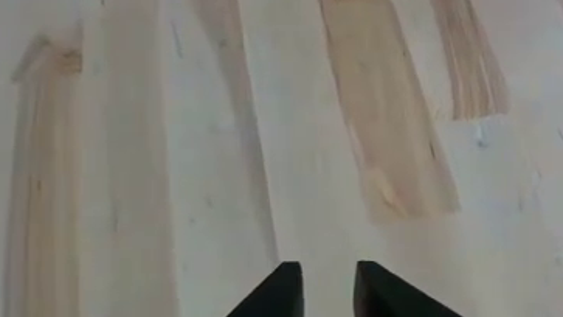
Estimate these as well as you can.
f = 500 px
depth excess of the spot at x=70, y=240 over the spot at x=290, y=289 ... 15 cm
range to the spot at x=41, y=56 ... 29 cm
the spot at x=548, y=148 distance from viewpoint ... 24 cm
